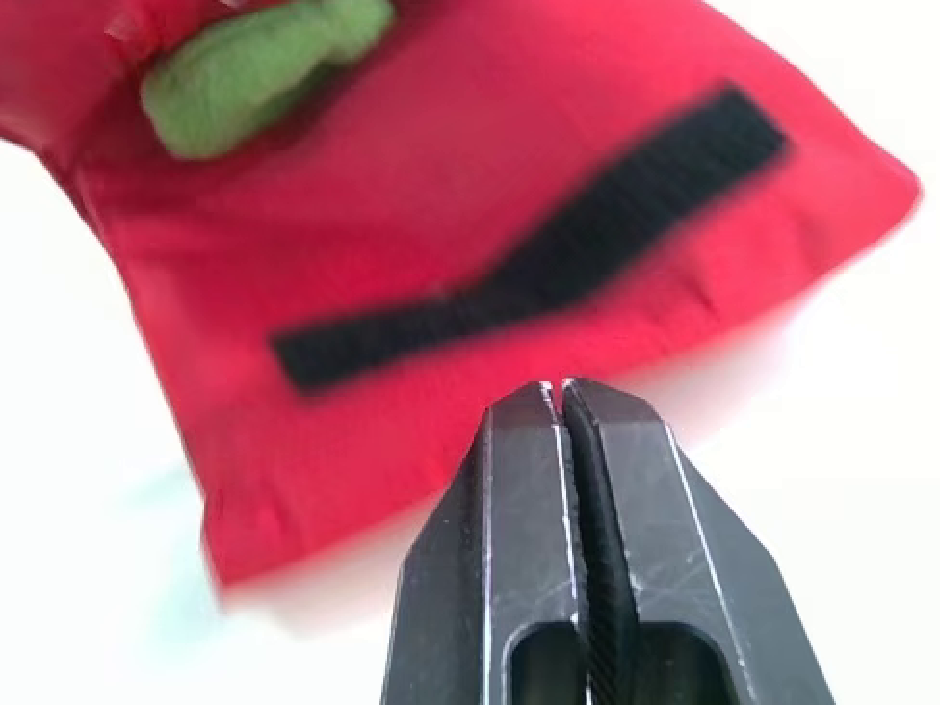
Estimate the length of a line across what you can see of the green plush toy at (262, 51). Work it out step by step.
Real span ≈ 2.2 cm
Endpoints: (242, 18), (295, 103)
Span in the image = sqrt((295 - 242)^2 + (103 - 18)^2) = 100 px
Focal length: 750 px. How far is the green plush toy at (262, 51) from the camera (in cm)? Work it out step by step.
Depth = focal length * real span / span in the image = 750 * 2.2 / 100 = 16.5 cm
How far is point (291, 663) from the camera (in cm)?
14.3
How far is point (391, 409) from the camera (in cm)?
14.3
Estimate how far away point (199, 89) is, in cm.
16.3
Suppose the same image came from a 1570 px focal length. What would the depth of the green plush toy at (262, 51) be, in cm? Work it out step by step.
Depth = focal length * real span / span in the image = 1570 * 2.2 / 100 = 34.5 cm
